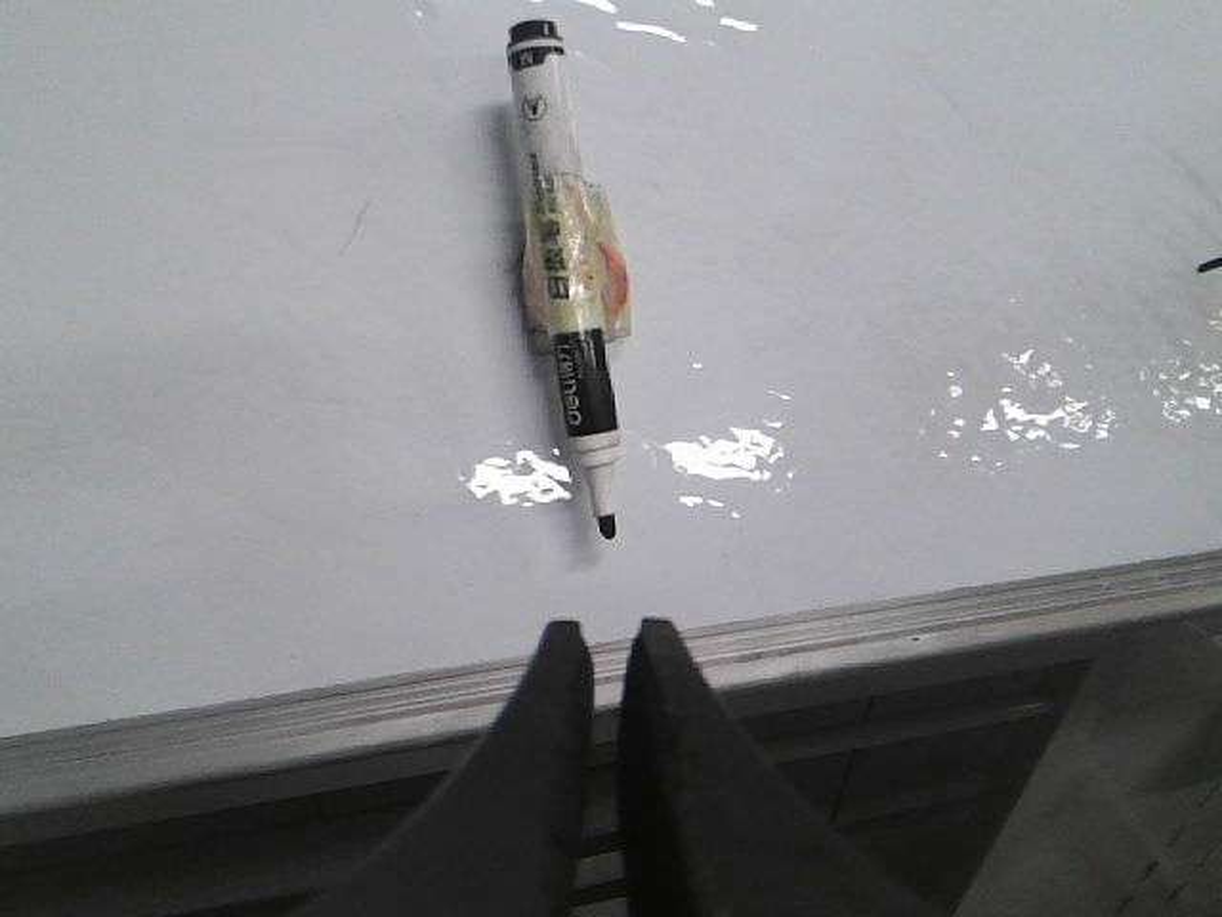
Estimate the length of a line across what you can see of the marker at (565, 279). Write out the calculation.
Real size ≈ 1.7 cm
Edge pixels: (540, 284), (604, 273)
Size in the image = √((604 − 540)² + (284 − 273)²) = 65 px
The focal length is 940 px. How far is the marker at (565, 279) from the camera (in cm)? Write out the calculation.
Distance from the camera = focal length × real size ÷ size in the image = 940 × 1.7 ÷ 65 = 24.6 cm
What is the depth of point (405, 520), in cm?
26.1
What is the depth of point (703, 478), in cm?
27.9
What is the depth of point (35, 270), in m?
0.244
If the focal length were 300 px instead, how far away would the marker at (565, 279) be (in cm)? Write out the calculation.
Distance from the camera = focal length × real size ÷ size in the image = 300 × 1.7 ÷ 65 = 7.8 cm
